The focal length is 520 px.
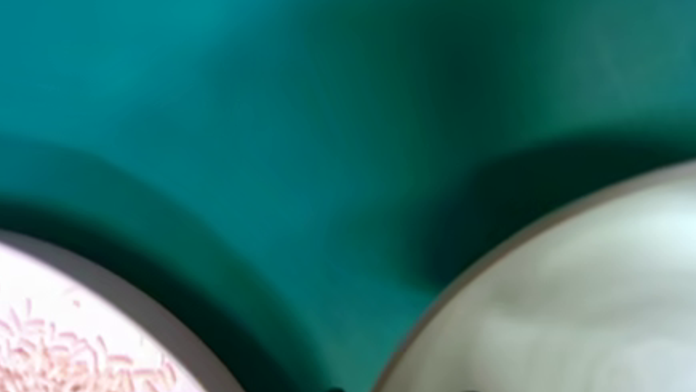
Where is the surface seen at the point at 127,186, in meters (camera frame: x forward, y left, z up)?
(0.136, 0.054, 0.002)

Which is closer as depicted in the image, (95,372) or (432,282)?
(432,282)

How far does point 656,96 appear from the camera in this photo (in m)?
0.098

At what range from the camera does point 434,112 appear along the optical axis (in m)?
0.112

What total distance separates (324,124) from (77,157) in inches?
2.56

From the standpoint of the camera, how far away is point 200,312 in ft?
0.451

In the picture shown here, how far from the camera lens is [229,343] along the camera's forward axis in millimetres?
137

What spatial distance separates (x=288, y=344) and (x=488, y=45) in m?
0.086

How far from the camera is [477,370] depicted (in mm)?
109

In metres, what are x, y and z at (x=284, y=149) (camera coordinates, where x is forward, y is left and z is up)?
(0.123, 0.014, 0.011)

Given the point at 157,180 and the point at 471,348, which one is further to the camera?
the point at 157,180

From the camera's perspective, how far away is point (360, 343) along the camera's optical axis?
0.127 meters

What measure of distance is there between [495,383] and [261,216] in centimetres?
6.6

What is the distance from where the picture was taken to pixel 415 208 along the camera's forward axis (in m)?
0.117

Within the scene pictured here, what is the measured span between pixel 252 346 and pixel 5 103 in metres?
0.086

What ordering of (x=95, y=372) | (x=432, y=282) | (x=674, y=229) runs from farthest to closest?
(x=95, y=372) → (x=432, y=282) → (x=674, y=229)

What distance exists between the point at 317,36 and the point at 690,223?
0.085m

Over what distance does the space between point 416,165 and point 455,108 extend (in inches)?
0.59

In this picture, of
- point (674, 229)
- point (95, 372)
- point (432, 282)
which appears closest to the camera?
point (674, 229)

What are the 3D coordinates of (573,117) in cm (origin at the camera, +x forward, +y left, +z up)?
(10.4, -4.7, 1.6)

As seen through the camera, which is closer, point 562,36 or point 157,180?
point 562,36

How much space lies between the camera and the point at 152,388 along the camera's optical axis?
5.52 inches

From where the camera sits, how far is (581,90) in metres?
0.102
